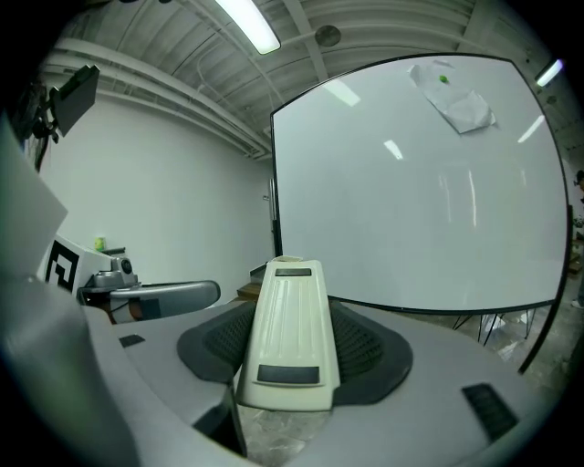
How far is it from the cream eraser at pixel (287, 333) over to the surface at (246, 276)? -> 2.392 m.
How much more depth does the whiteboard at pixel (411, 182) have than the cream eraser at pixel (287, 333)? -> 0.236 m.
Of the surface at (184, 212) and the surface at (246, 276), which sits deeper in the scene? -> The surface at (246, 276).
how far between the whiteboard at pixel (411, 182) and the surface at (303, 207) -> 0.378 m.
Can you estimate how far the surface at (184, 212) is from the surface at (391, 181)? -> 1.849 m.
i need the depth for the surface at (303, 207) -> 0.544 m.
